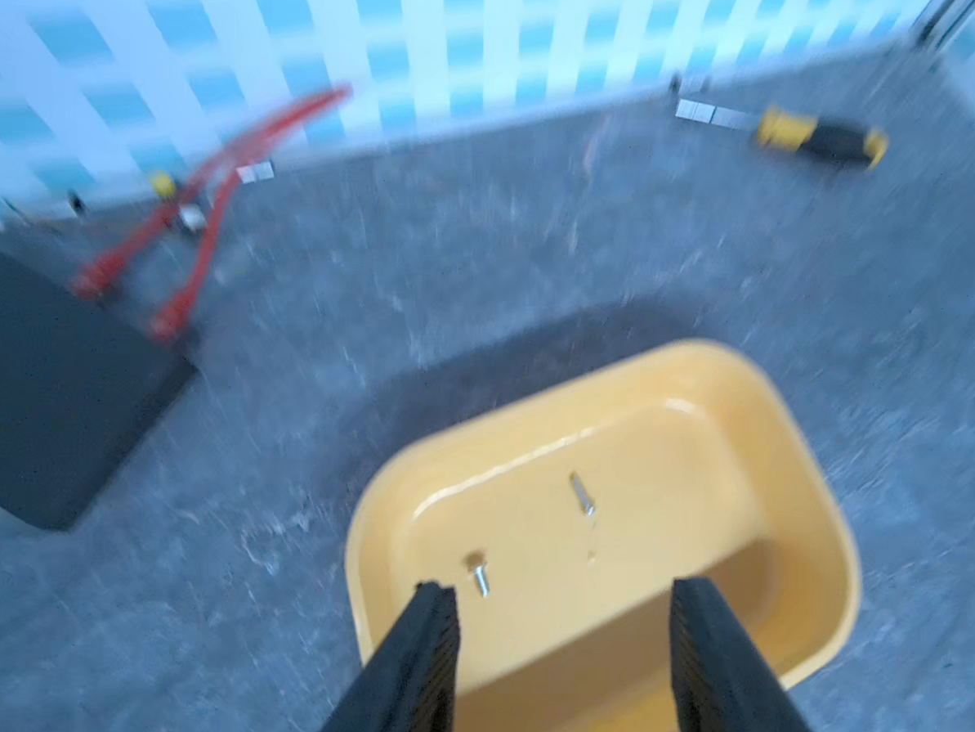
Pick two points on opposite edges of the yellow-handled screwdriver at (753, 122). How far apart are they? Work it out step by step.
Actual size: about 18.2 cm
Edge pixels: (677, 107), (886, 150)
Size in pixels = sqrt((886 - 677)^2 + (150 - 107)^2) = 213 px
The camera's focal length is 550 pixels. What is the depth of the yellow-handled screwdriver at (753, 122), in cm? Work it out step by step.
Distance from the camera = focal length * actual size / size in pixels = 550 * 18.2 / 213 = 47.0 cm
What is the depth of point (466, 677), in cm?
29.3
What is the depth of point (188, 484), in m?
0.316
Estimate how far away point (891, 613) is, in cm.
34.2
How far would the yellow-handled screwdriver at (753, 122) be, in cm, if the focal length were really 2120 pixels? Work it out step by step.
Distance from the camera = focal length * actual size / size in pixels = 2120 * 18.2 / 213 = 181.1 cm
